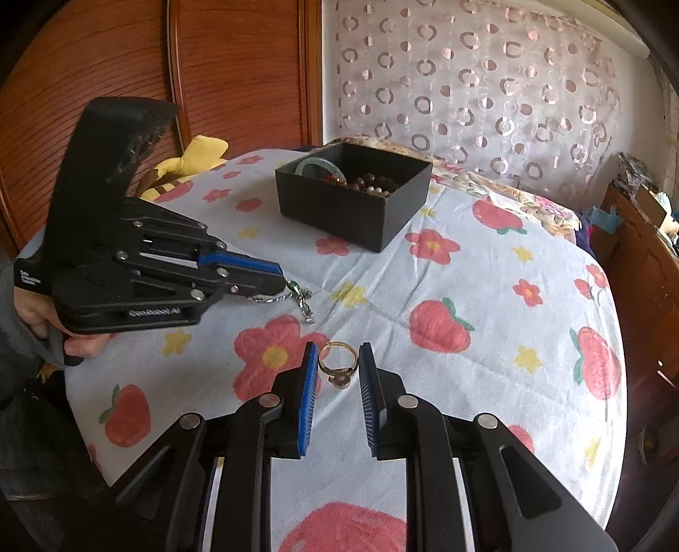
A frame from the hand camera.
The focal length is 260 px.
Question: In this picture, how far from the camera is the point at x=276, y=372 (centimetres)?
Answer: 15.4 centimetres.

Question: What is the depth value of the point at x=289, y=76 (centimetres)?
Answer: 94.3 centimetres.

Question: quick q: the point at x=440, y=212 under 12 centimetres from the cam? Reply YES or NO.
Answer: NO.

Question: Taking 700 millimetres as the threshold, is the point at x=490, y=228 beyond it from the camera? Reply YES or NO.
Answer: NO.

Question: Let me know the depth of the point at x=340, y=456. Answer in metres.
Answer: 0.118 metres.

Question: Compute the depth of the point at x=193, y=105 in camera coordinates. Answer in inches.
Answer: 25.7 inches.

